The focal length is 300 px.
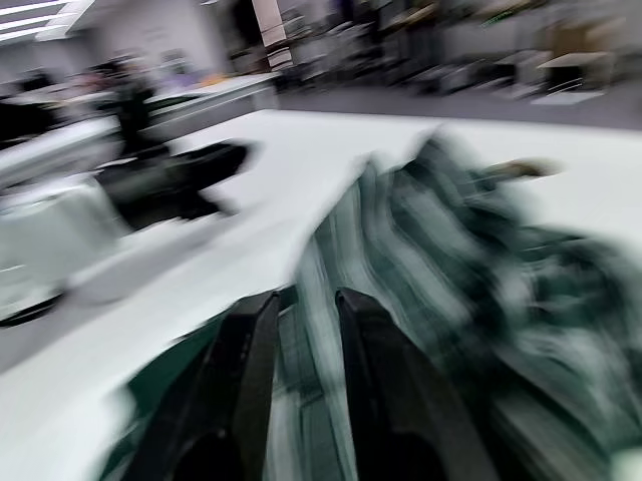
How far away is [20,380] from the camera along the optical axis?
0.23m

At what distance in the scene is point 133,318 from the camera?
0.25 metres

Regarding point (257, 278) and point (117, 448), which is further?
point (257, 278)

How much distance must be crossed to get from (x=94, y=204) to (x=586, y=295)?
13.13 inches

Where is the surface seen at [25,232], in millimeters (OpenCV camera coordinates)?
(-204, -20, 210)

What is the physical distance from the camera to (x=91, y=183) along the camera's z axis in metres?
0.24

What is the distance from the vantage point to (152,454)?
0.169 feet

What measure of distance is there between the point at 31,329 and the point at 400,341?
346mm

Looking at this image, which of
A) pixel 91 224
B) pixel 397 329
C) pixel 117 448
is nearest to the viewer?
pixel 397 329

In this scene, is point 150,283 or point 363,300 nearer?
point 363,300

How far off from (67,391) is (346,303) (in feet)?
0.76

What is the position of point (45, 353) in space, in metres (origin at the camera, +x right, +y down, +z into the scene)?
(-0.218, 0.073, 0.241)

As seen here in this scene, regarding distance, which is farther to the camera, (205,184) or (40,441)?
(205,184)

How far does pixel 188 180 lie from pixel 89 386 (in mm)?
179

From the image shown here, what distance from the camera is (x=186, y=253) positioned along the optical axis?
1.025 ft

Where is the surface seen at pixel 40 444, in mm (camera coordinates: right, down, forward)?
(-170, 112, 182)

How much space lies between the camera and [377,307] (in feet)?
0.27

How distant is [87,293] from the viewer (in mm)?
291

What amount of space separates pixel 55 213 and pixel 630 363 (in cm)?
35.2

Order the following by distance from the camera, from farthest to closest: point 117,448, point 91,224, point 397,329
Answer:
point 91,224 > point 117,448 > point 397,329

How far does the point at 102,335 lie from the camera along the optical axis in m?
0.24

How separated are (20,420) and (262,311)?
235 mm

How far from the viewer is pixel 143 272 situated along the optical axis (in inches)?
11.74
